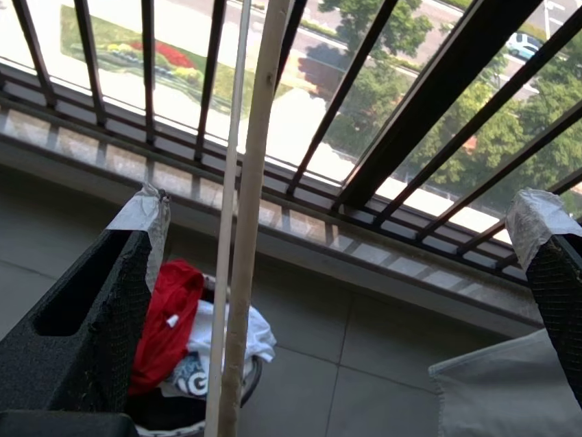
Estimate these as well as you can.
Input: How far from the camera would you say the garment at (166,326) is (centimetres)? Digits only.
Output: 88.3
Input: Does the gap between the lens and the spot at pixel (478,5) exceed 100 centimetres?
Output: no
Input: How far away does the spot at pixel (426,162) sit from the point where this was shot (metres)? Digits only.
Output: 0.985
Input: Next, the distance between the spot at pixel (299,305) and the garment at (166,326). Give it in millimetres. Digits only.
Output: 551
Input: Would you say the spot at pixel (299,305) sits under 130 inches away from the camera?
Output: yes
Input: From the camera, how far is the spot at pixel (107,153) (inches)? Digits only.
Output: 45.0
